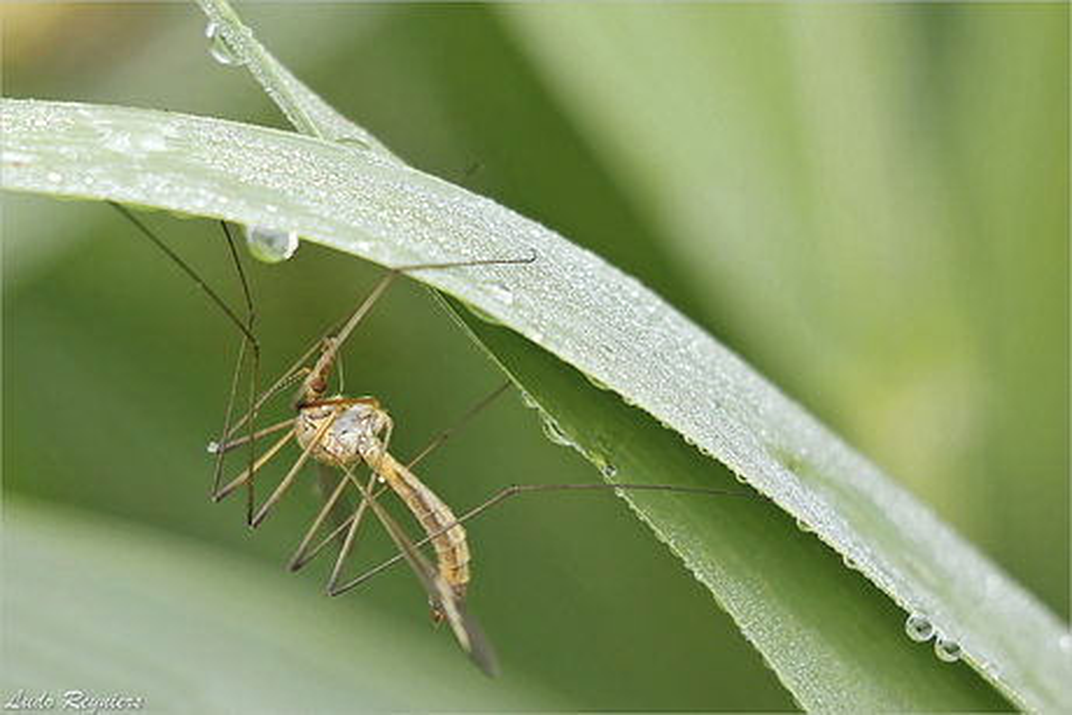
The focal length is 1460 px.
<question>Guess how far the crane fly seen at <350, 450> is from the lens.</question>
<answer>roughly 9.1 centimetres</answer>
